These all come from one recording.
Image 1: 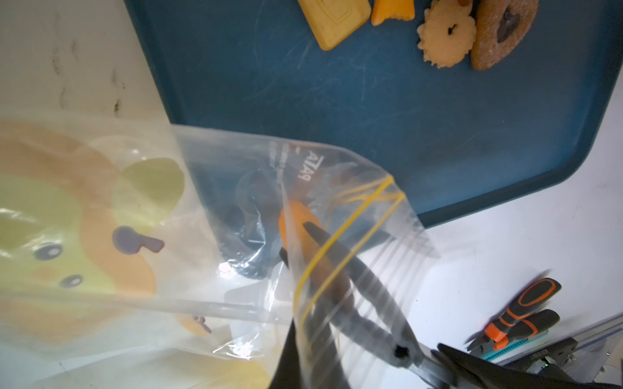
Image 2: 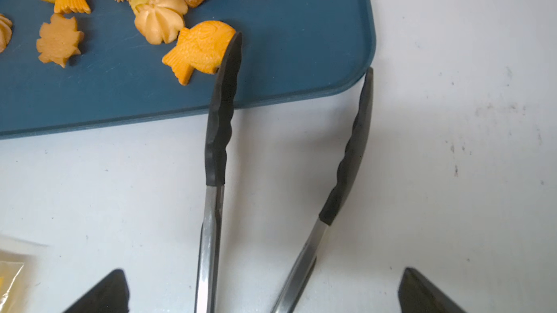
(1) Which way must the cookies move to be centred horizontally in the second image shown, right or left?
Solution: right
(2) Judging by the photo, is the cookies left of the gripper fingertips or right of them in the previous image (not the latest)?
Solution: right
